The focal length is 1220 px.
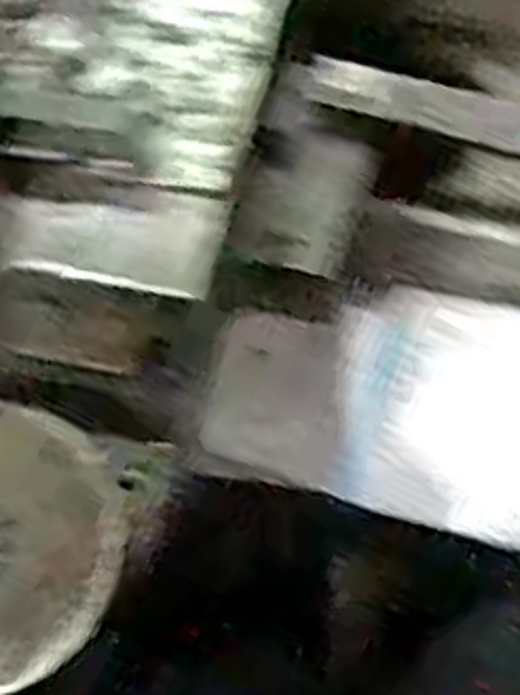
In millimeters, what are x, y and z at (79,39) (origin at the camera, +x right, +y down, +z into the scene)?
(-67, -114, 451)

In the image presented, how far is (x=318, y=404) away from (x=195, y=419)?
0.544 ft

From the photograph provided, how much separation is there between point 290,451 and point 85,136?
252 mm

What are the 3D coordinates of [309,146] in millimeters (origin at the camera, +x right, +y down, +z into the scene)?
(19, -78, 474)

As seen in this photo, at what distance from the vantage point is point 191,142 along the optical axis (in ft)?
1.379

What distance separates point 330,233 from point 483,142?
7.1 cm

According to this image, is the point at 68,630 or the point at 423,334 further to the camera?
the point at 423,334

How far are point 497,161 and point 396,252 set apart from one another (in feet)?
0.181

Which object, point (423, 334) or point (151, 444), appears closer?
point (151, 444)

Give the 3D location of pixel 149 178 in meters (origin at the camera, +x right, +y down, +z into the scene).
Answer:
(-0.038, -0.058, 0.418)

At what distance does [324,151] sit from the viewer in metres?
0.476

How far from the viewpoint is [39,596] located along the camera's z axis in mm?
415

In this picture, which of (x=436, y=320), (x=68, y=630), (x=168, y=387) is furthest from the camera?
(x=436, y=320)

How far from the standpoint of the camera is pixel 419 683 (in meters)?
0.686

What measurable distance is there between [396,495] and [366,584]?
13.9cm

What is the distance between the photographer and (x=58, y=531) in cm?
41.9

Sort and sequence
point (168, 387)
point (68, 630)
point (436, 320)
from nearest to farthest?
point (68, 630) → point (168, 387) → point (436, 320)

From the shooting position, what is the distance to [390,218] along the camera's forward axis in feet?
1.573

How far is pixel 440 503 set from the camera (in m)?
0.581

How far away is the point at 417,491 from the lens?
0.580m

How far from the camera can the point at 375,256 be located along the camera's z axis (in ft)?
1.568
